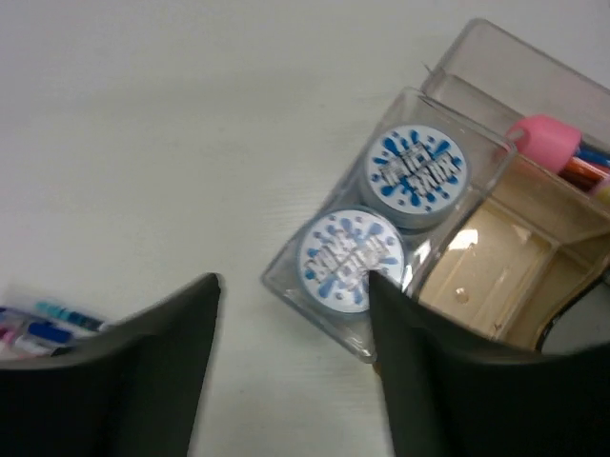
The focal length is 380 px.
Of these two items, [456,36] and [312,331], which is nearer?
[312,331]

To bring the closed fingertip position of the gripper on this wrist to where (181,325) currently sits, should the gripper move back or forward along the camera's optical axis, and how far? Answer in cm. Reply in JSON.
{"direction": "back", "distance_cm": 4.4}

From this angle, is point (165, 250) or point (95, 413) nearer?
point (95, 413)

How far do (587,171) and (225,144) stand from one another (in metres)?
0.267

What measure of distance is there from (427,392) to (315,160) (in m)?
0.243

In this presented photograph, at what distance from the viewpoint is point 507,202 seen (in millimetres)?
276

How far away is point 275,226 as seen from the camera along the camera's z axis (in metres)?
0.291

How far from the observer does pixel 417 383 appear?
0.085 metres

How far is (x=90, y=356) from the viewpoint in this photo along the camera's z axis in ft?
0.229

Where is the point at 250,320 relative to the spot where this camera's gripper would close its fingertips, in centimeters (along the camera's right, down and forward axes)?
(-3.6, 4.6, 12.6)

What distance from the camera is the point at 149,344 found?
0.084 m

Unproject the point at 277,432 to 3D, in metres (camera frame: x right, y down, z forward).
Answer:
(-0.020, 0.139, 0.258)

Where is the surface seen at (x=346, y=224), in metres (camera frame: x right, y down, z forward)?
(0.022, -0.004, 0.214)

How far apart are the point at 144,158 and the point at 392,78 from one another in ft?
0.713

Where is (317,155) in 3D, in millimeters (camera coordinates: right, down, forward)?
(9, -61, 304)

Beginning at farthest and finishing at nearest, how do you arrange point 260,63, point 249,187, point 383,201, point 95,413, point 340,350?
point 260,63, point 249,187, point 340,350, point 383,201, point 95,413

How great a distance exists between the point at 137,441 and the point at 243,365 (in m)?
0.196

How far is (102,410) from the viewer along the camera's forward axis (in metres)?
0.065

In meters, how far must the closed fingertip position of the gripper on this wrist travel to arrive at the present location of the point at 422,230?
0.108

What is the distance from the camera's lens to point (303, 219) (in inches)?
11.49

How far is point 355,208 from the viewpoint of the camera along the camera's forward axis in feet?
0.706

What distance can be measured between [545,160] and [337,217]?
16.3cm

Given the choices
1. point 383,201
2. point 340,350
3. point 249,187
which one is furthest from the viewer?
point 249,187

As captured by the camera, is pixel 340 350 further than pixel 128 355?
Yes

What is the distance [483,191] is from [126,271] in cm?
25.6

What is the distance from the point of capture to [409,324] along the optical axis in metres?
0.092

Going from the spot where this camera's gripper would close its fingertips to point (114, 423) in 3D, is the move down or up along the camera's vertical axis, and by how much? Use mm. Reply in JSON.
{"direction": "down", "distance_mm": 17}
